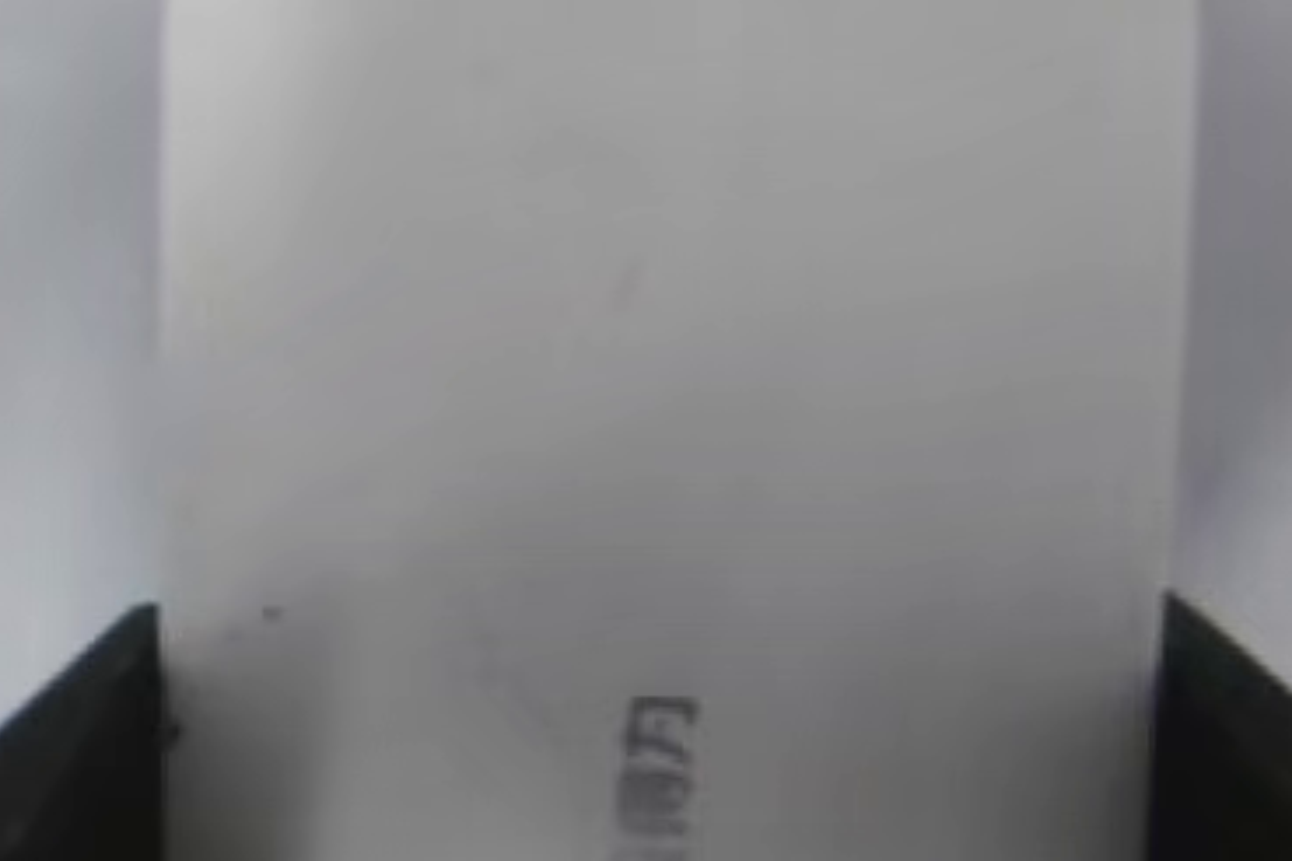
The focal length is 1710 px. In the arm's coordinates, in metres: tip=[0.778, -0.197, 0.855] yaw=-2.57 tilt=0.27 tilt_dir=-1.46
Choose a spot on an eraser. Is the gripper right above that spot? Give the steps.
Eraser: at (674, 456)
Where the gripper would land: (646, 712)
Error right in the picture ≈ 0.000 m
Error up in the picture ≈ 0.022 m
Picture right, in the arm's axes = (cos(yaw), sin(yaw)) = (cos(-2.57), sin(-2.57)) = (-0.841, -0.541)
Picture up, in the arm's axes = (-sin(yaw), cos(yaw)) = (0.541, -0.841)
Move = error right × picture right + error up × picture up = 0.000 × (-0.841, -0.541) + 0.022 × (0.541, -0.841) = (0.012, -0.019) m
New position = tip + move = (0.778, -0.197) + (0.012, -0.019) = (0.790, -0.216) m
Distance to move = √(0.012² + (-0.019)²) = 0.022 m
Lined up (within 0.02 m)? 0.022 ≥ 0.02, so no
